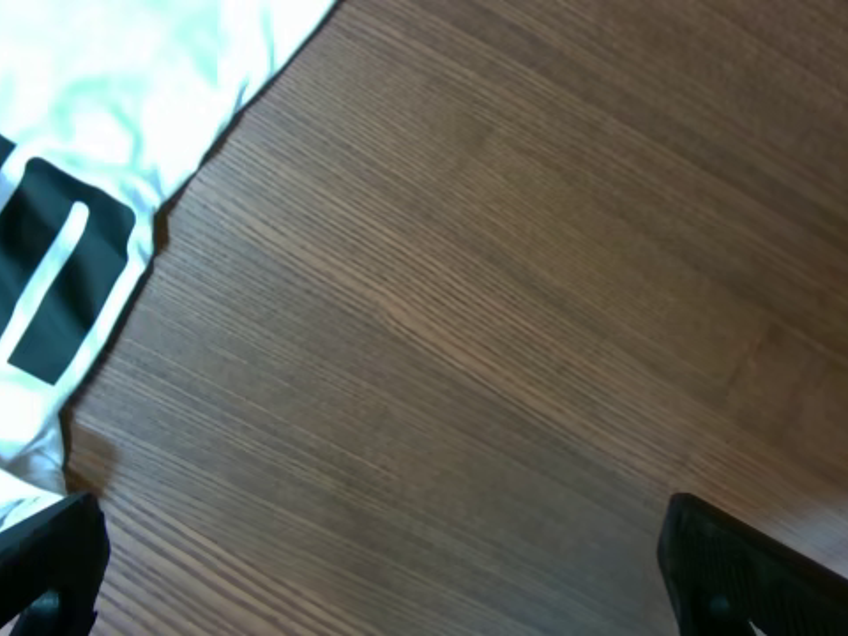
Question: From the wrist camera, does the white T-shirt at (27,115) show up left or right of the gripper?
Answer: left

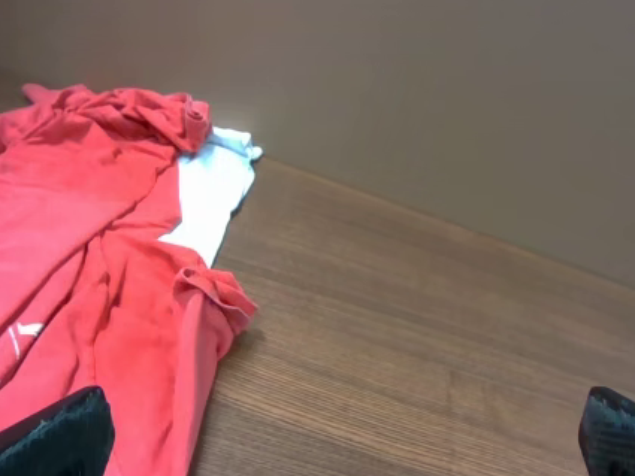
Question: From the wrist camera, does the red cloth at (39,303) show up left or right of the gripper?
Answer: left

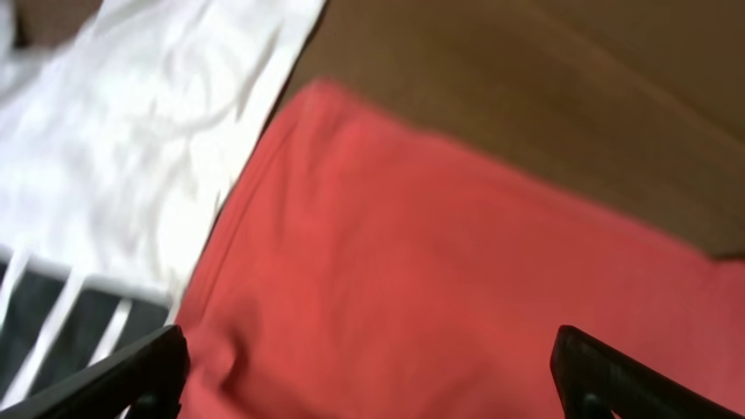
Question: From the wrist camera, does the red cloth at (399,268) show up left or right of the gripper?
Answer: right

